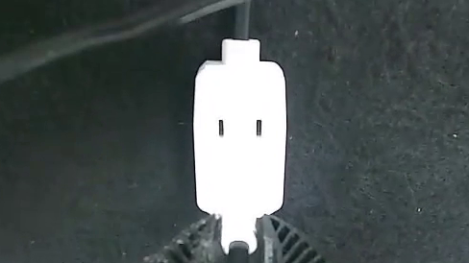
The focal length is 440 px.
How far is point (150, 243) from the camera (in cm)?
17.2
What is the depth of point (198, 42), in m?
0.143
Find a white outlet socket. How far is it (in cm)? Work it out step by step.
Pixel: (240, 133)
Edge pixels: (240, 39), (240, 240)
Size in pixels = 240 - 39 = 201 px
Real size ≈ 6.2 cm
Depth = focal length · real size / size in pixels = 440 · 6.2 / 201 = 13.6 cm
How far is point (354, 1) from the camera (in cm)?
14.2
